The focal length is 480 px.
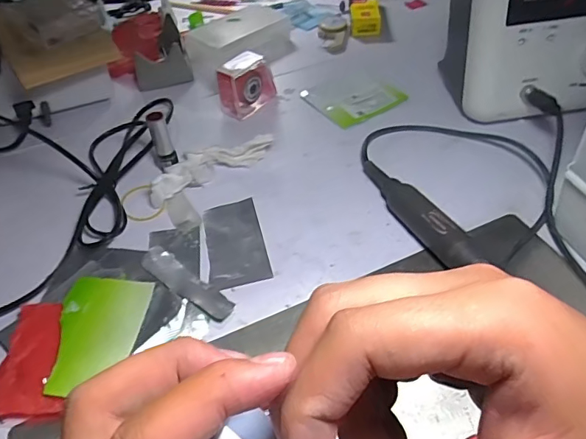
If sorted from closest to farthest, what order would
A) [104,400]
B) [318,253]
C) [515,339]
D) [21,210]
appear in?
[515,339] < [104,400] < [318,253] < [21,210]

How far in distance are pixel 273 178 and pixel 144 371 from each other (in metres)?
0.298

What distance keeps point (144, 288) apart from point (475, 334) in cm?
27.2

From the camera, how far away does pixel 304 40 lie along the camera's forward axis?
609 mm

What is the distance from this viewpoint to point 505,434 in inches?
5.38

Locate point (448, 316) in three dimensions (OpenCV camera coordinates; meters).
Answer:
(0.044, 0.027, 0.135)

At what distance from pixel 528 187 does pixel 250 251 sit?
0.782ft

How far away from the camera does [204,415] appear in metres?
0.131

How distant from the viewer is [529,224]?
38.3 cm

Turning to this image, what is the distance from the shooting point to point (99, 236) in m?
0.395

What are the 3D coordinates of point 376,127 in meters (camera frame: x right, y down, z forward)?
(0.083, -0.093, 0.479)

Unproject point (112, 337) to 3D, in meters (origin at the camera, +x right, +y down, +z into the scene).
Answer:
(-0.125, 0.082, 0.331)

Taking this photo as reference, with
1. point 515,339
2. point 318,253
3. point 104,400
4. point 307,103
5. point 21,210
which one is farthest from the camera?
point 307,103

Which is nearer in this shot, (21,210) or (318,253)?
(318,253)

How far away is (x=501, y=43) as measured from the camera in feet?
1.381

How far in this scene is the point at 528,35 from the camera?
1.363 ft

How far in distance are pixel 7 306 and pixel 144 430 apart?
0.286 meters

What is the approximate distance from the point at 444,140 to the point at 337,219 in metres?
0.147

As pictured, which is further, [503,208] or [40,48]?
[40,48]

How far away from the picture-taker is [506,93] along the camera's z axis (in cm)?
44.3

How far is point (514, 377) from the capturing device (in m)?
0.131

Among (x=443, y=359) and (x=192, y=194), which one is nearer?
(x=443, y=359)

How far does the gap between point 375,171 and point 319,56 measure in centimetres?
22.8
